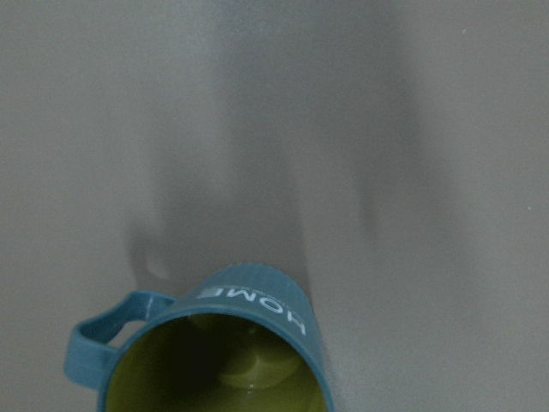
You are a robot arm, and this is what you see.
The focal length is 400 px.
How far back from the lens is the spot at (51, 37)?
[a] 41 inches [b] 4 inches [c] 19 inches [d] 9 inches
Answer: d
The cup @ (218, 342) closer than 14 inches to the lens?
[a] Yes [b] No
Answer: a
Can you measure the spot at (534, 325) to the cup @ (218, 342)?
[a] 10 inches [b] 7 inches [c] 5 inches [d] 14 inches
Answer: b
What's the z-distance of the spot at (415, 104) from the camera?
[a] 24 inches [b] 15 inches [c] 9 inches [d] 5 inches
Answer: c
